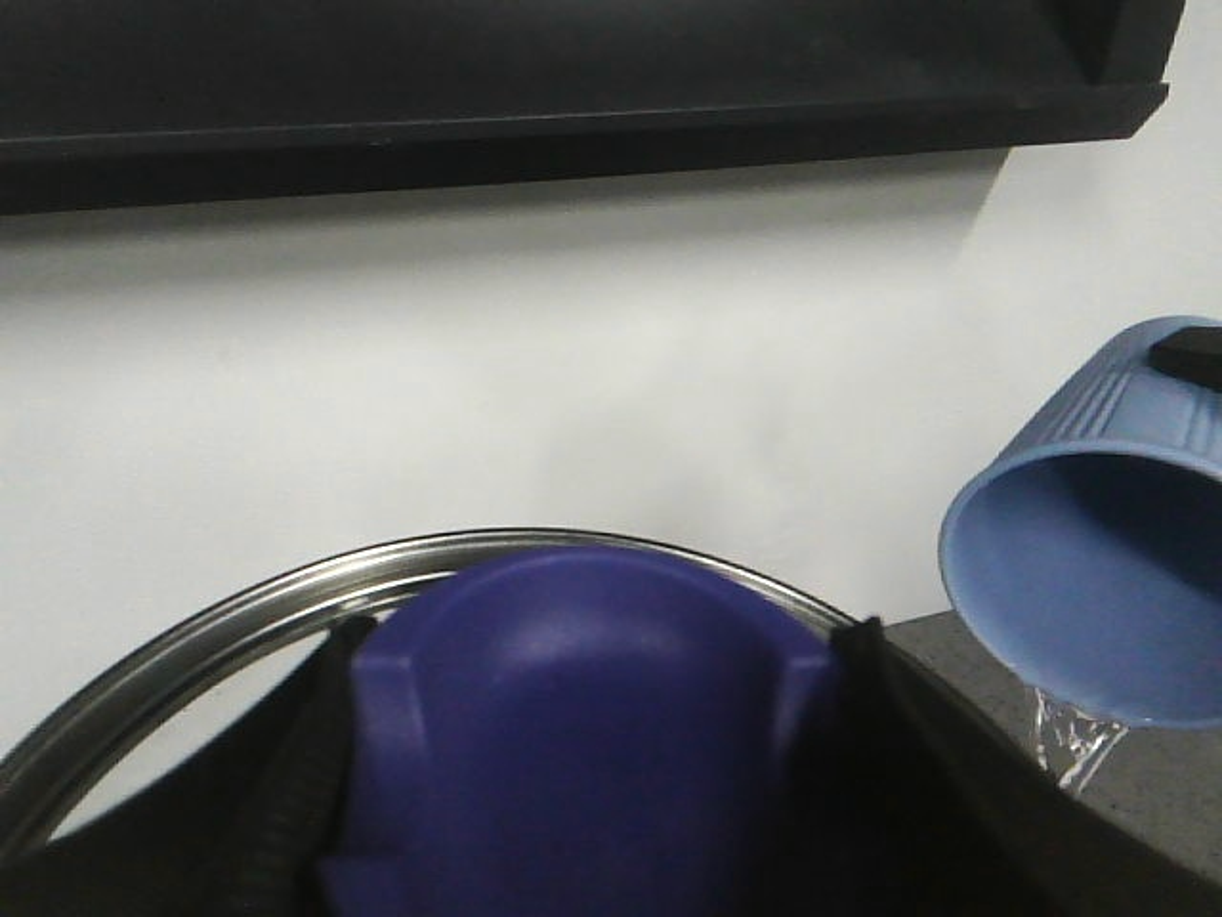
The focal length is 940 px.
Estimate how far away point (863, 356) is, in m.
0.481
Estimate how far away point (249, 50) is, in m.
0.288
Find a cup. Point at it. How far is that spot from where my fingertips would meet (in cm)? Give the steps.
Where the fingertips would meet: at (608, 688), depth ≈ 11.6 cm
Cup: at (1083, 543), depth ≈ 26.3 cm
Forward = object depth - fingertip depth = 26.3 - 11.6 = 14.7 cm
Right of the fingertips ≈ 13.1 cm
Down from the fingertips ≈ 0.1 cm
Total distance = sqrt(forward^2 + right^2 + down^2) = sqrt(14.7^2 + 13.1^2 + 0.1^2) = 19.7 cm
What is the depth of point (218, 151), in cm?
27.9
